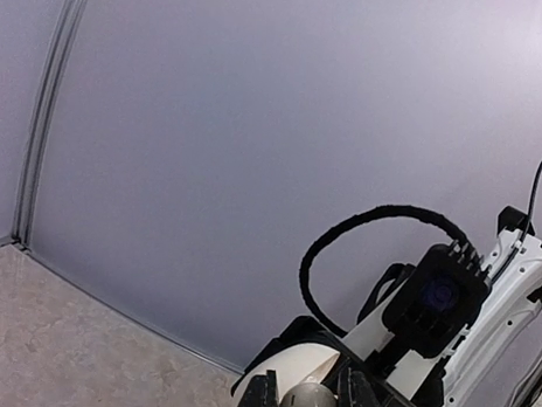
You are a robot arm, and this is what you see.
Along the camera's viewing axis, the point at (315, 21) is 57.9 centimetres out.
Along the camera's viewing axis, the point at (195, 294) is 70.4 centimetres out.
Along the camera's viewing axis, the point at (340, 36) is 57.5 centimetres out.
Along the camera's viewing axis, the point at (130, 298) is 74.1 centimetres out.
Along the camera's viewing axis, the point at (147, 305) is 73.3 centimetres out.
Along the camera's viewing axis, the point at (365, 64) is 57.4 centimetres out.
